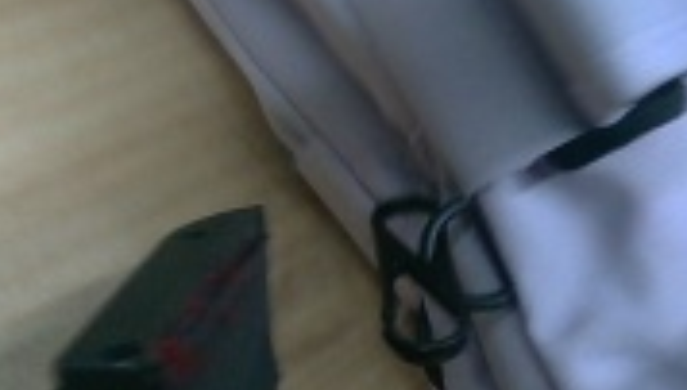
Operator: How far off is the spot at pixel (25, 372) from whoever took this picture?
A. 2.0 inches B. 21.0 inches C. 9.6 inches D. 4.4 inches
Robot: D. 4.4 inches
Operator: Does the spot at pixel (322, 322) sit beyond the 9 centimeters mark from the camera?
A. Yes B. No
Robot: A. Yes
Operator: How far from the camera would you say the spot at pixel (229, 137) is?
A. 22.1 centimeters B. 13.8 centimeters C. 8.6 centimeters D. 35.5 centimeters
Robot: B. 13.8 centimeters
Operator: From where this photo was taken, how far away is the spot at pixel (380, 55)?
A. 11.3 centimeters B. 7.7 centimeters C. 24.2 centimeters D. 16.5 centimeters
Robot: A. 11.3 centimeters
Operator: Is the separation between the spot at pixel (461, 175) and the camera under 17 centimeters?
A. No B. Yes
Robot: B. Yes
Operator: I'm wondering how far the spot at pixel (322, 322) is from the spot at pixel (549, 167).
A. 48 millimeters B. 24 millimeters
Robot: A. 48 millimeters
